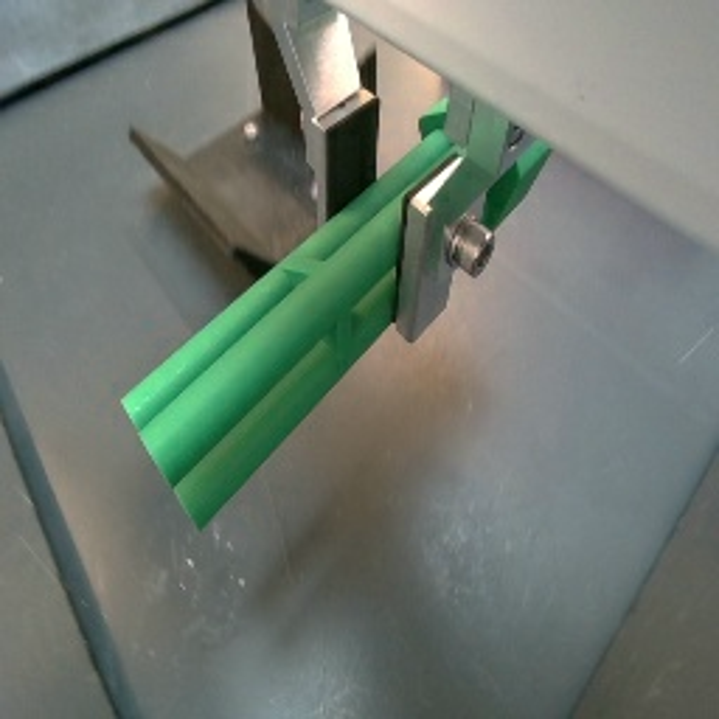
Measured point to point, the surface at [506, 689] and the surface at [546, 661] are 17 millimeters apart.
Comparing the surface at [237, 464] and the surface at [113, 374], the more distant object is the surface at [113, 374].
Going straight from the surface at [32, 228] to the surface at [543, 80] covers 338 millimeters.
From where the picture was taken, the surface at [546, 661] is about 164 millimeters away.
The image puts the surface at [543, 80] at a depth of 61 millimeters.
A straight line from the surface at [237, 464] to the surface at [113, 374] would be 167 millimeters long.
